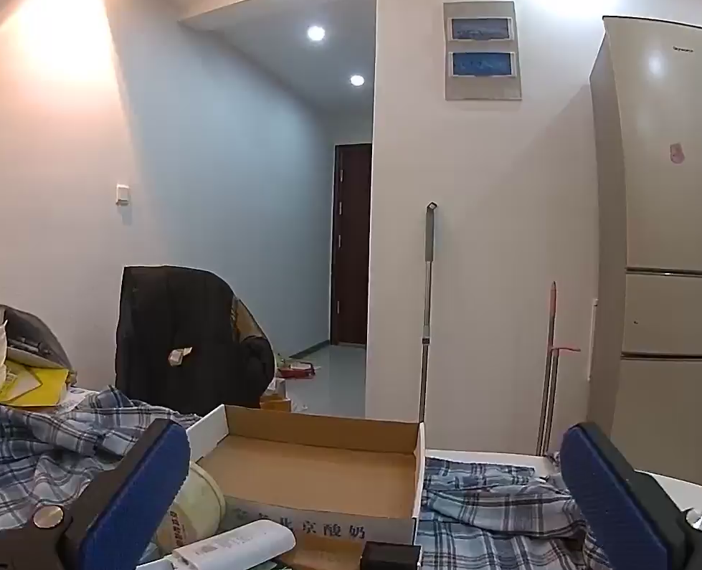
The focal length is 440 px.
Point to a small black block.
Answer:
(390, 563)

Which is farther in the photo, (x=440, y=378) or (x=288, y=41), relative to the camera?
(x=288, y=41)

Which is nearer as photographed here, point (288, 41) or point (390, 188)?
point (390, 188)

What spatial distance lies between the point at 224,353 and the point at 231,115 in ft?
6.643

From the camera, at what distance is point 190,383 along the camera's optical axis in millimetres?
1526

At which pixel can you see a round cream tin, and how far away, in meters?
(195,509), 0.270 meters

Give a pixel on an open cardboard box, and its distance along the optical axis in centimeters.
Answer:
(317, 473), 42.7 centimeters

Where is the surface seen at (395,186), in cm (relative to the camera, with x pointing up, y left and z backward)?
(41.1, -18.4, -180.9)

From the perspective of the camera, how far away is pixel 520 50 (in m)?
1.592

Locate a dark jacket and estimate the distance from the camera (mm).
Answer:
(191, 337), 1565 mm

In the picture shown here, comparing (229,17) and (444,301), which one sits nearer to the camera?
(444,301)

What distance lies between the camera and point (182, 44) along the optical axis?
2291 mm

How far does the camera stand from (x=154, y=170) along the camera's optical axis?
2.235 meters

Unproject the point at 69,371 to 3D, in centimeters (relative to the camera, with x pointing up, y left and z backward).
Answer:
(-14.0, 47.3, -61.8)

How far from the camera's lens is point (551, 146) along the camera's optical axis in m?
1.577

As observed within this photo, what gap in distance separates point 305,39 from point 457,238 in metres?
1.995

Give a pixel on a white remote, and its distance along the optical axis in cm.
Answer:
(209,559), 23.0 cm

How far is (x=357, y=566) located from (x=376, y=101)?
1.860 meters

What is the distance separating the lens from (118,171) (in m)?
1.978

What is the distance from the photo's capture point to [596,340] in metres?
1.478

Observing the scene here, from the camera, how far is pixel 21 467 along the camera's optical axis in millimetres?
352

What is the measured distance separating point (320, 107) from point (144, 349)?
341.3cm
